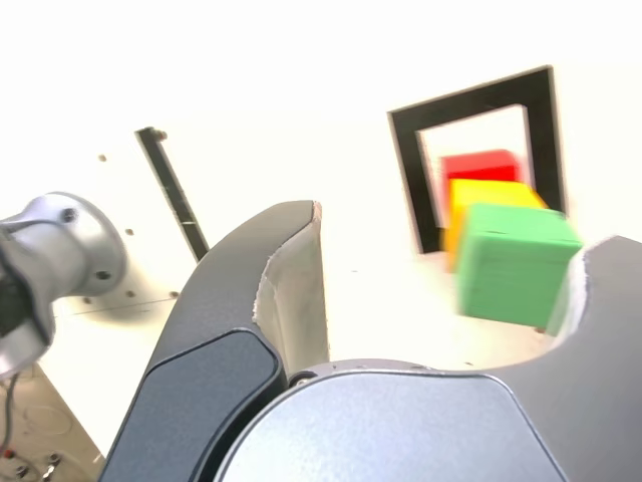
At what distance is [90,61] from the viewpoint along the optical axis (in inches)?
11.39

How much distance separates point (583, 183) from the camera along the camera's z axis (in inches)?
9.68

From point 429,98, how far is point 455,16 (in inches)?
1.84

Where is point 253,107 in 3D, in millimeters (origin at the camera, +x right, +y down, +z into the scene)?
(-46, -94, 275)

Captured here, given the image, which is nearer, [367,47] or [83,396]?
[367,47]

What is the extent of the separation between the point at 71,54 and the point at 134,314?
23.7cm

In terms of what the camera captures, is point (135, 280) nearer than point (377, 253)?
No

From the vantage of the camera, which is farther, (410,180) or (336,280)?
(336,280)

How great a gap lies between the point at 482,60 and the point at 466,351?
0.22 metres

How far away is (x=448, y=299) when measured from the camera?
30.3cm

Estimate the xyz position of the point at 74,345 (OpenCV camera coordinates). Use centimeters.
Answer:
(-27.3, 11.7, 43.6)

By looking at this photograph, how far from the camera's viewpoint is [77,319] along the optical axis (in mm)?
416

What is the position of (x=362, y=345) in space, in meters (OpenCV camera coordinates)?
(0.039, 0.091, 0.341)

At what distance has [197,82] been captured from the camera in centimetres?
27.7

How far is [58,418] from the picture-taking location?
1877 millimetres

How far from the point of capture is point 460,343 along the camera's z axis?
317mm

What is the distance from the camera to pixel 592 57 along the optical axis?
0.717 feet

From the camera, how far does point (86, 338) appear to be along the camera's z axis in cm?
42.6

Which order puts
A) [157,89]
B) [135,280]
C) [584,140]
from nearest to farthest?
[584,140] → [157,89] → [135,280]

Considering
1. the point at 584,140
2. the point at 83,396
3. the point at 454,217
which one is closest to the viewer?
the point at 454,217

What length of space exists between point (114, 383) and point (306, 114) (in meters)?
0.38

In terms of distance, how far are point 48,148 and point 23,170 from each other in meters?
0.04

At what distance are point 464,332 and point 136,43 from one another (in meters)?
0.33
